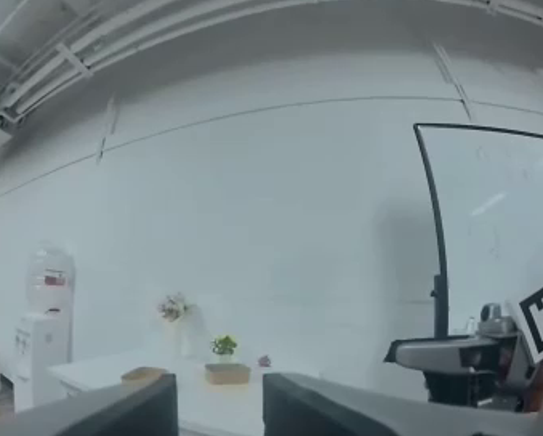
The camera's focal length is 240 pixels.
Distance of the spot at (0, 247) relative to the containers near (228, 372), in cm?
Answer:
Around 295.7 cm.
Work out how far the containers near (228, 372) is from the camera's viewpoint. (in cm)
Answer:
Around 72.5 cm.
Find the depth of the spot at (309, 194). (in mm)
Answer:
Around 1238 mm.
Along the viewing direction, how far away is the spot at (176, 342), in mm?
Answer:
Around 960 mm.
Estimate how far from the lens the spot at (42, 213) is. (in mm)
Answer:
Around 1616 mm.
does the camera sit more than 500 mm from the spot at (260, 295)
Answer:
Yes.
